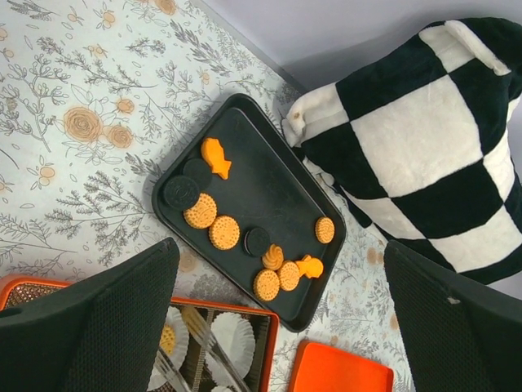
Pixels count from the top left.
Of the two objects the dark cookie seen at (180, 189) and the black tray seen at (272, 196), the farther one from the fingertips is the black tray.
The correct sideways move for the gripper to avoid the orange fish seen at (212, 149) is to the right.
